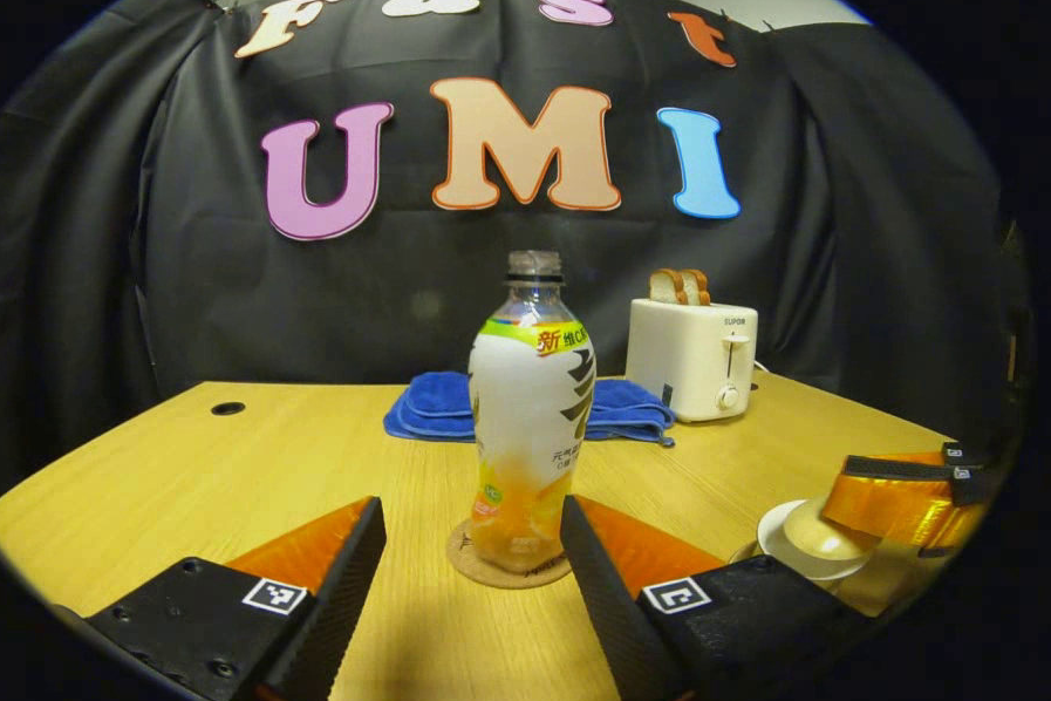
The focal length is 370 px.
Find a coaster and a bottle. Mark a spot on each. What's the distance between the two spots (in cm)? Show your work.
Coaster: at (495, 577), depth ≈ 17.8 cm
Bottle: at (530, 415), depth ≈ 14.8 cm
Offset in the image plane ≈ 12.3 cm
Depth offset = 17.8 − 14.8 = 3.0 cm
Straight-line distance = √(offset in the image plane² + depth offset²) = √(12.3² + 3.0²) = 12.7 cm
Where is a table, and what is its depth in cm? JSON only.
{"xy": [218, 474], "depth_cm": 28.3}
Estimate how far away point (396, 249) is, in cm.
63.0
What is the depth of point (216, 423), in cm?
40.8
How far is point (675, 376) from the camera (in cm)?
40.7
